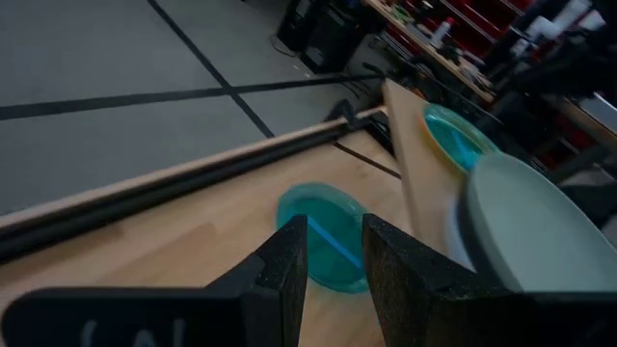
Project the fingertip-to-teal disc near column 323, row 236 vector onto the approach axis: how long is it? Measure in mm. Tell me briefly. Estimated 254 millimetres.
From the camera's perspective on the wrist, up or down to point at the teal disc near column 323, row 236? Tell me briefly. Camera frame says down.
